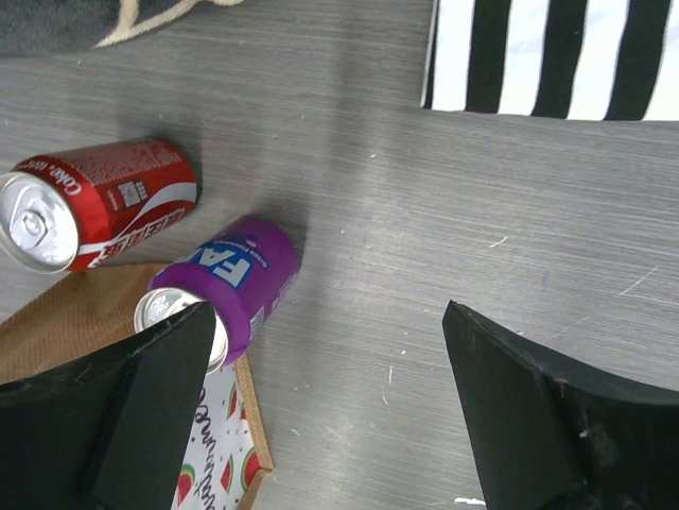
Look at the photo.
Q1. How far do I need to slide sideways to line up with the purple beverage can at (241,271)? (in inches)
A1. left by 2.0 in

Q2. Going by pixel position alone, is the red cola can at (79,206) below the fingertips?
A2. no

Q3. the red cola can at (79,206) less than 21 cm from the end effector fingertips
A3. yes

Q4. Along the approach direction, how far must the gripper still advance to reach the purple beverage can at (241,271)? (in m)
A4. approx. 0.063 m

